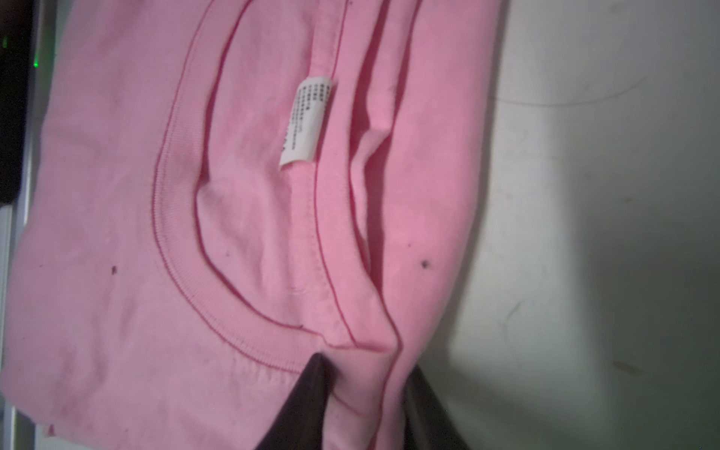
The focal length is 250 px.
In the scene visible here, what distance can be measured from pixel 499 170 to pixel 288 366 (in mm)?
99

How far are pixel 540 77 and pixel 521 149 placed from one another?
24mm

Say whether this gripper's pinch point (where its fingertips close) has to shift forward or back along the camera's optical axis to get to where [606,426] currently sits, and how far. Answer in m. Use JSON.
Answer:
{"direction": "back", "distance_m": 0.018}

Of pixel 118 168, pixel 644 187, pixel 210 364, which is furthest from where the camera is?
pixel 118 168

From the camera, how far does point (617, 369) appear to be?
0.077 metres

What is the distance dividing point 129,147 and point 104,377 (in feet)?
0.335

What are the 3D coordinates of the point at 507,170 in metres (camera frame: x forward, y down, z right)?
(0.088, -0.017, 0.051)

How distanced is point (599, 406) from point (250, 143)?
0.148m

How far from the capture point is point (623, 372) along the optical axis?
7.7cm

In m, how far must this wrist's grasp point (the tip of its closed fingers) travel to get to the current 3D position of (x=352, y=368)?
0.015

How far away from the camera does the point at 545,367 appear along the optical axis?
8.2cm

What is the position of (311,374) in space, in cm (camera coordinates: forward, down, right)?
(8.1, 4.6, -1.6)

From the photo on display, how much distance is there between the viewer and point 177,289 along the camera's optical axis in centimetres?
10.6

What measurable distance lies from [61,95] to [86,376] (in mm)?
144

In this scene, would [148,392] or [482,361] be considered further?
[148,392]

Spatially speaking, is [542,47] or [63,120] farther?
[63,120]

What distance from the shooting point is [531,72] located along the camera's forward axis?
0.288 feet

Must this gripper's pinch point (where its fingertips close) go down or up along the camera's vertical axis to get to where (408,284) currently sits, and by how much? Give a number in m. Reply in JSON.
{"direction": "up", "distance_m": 0.032}

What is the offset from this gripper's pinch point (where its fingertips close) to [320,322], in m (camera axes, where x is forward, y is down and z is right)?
(-0.007, -0.018, -0.015)

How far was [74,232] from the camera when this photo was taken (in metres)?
0.128

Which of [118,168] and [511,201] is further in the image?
[118,168]

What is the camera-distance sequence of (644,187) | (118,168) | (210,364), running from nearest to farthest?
(644,187) → (210,364) → (118,168)

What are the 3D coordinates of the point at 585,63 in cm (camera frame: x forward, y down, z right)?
(8.4, -5.0, 7.5)

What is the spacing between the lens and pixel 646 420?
0.245 ft

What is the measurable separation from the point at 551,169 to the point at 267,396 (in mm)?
124

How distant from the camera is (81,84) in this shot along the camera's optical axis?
139 mm

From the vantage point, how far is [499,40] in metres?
0.091
